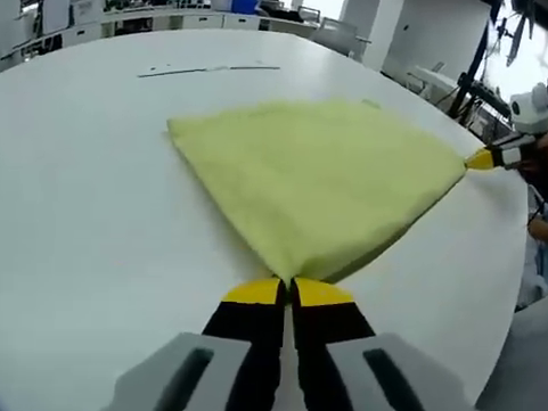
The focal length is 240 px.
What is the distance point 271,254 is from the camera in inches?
5.55

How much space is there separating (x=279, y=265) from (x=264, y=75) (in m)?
0.38

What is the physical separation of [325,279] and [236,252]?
5.7 centimetres

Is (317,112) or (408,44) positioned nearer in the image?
(317,112)

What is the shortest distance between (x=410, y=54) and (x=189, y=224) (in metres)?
5.43

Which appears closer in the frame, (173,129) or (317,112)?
(173,129)

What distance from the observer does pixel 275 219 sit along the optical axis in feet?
0.52

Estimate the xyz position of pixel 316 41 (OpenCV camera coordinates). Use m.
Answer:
(0.492, -1.942, 2.357)

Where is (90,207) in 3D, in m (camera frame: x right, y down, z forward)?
(-0.139, 0.006, 0.144)

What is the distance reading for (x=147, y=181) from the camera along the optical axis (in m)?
0.17

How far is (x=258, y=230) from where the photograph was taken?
152mm

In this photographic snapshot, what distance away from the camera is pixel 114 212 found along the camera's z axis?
0.15 meters

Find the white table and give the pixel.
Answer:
[46, 218]

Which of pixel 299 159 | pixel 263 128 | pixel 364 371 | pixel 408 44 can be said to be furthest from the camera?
pixel 408 44

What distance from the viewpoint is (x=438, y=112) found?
0.52 metres

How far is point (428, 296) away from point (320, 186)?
4.93 inches

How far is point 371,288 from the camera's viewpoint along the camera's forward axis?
14.5 centimetres

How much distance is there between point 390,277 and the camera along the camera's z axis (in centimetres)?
15.3

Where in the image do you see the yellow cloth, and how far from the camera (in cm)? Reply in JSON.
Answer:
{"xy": [313, 183], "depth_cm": 19.3}
